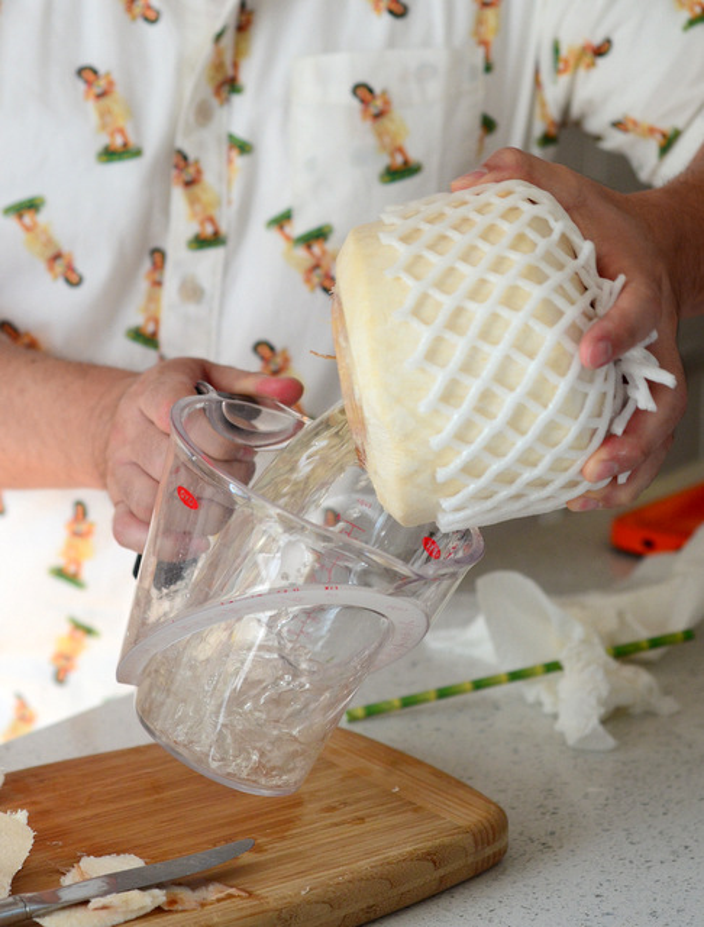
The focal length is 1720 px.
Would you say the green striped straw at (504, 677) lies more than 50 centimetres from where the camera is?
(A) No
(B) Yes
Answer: (B)
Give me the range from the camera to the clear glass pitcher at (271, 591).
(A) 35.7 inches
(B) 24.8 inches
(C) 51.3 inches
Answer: (B)
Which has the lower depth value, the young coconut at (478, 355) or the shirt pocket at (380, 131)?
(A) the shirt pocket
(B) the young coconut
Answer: (B)
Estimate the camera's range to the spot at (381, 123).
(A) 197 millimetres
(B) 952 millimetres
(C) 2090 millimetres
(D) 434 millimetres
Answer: (B)
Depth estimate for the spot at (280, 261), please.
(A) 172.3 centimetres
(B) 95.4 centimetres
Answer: (B)
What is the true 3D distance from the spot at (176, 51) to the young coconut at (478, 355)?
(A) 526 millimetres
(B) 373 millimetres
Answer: (B)
